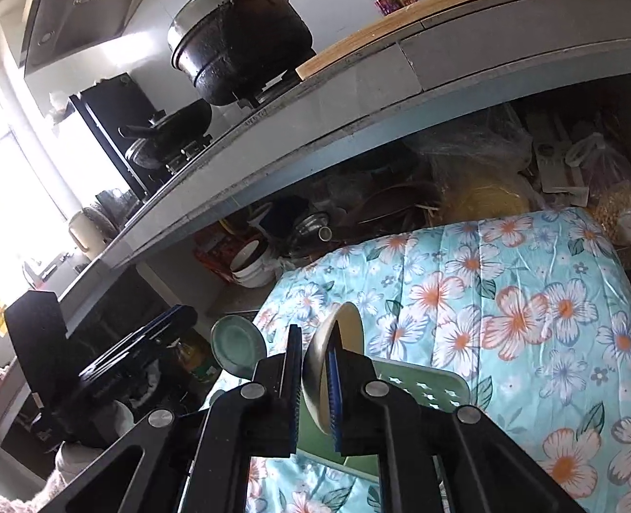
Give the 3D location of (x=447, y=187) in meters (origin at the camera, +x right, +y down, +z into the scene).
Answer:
(0.257, -0.134, 0.534)

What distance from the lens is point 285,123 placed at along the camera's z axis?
33.9 cm

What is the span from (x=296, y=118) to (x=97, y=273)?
3.416 feet

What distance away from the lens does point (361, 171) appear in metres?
0.796

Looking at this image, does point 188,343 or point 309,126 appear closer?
point 309,126

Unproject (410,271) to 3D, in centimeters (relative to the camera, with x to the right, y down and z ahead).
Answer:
(12.1, 1.9, 36.7)

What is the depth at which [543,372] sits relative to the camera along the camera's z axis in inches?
7.38

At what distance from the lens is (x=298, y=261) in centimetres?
67.8

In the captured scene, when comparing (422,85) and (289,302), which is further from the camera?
(289,302)

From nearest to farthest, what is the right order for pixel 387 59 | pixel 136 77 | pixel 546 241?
pixel 387 59 → pixel 546 241 → pixel 136 77

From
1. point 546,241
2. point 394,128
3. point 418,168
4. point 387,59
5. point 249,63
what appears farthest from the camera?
point 418,168

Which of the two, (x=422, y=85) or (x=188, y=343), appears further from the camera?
(x=188, y=343)

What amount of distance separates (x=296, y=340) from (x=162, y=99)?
4.451ft

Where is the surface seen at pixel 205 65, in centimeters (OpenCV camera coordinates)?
(-20.4, -35.8, 45.1)

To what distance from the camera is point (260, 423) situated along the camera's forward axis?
7.3cm

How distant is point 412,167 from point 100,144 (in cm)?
112.7

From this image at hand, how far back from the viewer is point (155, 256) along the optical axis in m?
0.929

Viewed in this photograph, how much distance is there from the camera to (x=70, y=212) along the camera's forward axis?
1.290 m

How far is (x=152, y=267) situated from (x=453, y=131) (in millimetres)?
955

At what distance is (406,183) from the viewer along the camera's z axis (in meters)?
0.712

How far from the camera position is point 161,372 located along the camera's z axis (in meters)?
1.112

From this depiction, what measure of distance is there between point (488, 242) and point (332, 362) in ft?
1.022

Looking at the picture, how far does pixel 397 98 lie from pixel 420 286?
21.5 centimetres
